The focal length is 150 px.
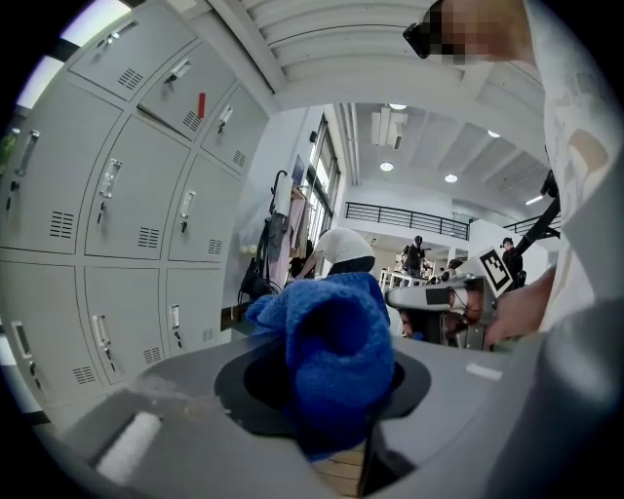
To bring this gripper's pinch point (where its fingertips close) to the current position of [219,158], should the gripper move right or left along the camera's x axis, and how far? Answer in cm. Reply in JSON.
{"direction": "left", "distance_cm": 44.3}

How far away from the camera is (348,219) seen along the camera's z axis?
12.415 ft

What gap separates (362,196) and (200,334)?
4.10 meters

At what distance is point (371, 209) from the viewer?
3610 mm

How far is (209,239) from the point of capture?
1.934 ft

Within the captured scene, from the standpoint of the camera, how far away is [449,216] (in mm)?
2993

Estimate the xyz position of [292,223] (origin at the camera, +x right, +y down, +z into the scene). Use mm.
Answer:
(-217, -288, 1429)

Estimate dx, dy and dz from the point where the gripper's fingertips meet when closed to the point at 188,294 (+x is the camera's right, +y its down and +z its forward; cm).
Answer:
(-56.0, 13.1, 40.5)

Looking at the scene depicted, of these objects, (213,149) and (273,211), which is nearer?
(213,149)

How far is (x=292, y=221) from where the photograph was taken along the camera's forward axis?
1429 mm

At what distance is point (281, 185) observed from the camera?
125.3 centimetres

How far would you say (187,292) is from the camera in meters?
0.51

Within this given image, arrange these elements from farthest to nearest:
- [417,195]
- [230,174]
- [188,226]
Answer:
[417,195]
[230,174]
[188,226]

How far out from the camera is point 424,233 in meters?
3.26

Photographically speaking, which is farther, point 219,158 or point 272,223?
point 272,223

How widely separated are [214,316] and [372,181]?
4259 millimetres

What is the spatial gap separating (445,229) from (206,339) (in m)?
4.78

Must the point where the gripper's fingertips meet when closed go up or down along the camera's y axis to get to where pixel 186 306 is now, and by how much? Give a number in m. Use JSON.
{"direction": "down", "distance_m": 0.184}

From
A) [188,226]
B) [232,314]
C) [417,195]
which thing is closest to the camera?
[188,226]

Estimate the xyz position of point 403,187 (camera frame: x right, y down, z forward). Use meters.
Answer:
(2.341, -1.735, 3.382)

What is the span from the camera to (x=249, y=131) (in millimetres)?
632

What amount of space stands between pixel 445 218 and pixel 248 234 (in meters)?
4.41

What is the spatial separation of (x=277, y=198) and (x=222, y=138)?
0.72 metres

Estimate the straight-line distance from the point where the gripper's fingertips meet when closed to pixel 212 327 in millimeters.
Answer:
846

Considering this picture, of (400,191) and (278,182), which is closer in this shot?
(278,182)

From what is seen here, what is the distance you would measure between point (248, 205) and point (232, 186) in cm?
48.8

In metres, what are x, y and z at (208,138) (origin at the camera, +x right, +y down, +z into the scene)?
(-0.451, -0.483, 0.447)
